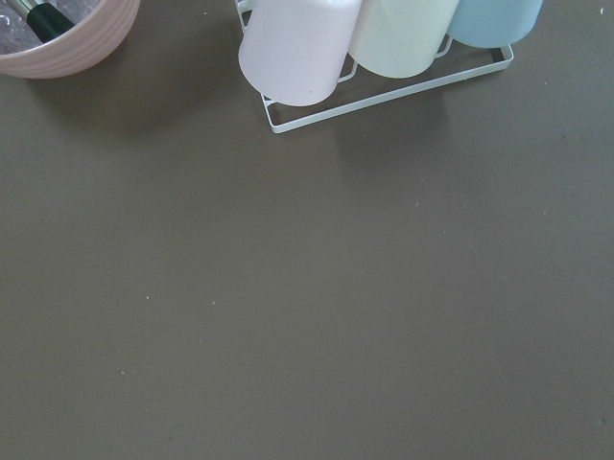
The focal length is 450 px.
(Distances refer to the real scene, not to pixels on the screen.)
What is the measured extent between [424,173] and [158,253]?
0.808 ft

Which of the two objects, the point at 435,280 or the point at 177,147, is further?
the point at 177,147

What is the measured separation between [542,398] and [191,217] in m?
0.332

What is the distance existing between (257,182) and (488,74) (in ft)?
0.772

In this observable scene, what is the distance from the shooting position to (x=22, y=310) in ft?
1.284

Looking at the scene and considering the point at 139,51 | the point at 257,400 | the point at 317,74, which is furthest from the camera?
the point at 139,51

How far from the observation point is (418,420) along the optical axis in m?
0.363

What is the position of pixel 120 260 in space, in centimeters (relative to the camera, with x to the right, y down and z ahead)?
(-16.6, 2.4, 39.5)

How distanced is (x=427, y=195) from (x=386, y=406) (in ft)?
0.598

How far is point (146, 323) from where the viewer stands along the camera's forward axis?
38.5 cm

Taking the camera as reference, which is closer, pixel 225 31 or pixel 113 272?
pixel 113 272

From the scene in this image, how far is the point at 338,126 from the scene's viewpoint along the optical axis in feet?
1.340

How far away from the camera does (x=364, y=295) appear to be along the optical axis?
382 millimetres

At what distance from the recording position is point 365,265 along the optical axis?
386mm

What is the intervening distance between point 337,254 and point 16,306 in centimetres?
28.6

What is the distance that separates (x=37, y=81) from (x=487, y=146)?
427 millimetres

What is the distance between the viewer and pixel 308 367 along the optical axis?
0.373m

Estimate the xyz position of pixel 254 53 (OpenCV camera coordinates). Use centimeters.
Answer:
(-3.5, -12.0, 29.9)

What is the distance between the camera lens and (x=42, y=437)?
373 millimetres

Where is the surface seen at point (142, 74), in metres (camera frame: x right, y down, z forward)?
(-0.157, -0.151, 0.425)

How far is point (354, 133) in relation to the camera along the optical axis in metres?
0.407

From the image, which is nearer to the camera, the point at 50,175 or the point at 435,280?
the point at 435,280

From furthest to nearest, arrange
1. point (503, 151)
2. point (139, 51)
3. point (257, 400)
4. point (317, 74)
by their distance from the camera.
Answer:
1. point (139, 51)
2. point (503, 151)
3. point (257, 400)
4. point (317, 74)
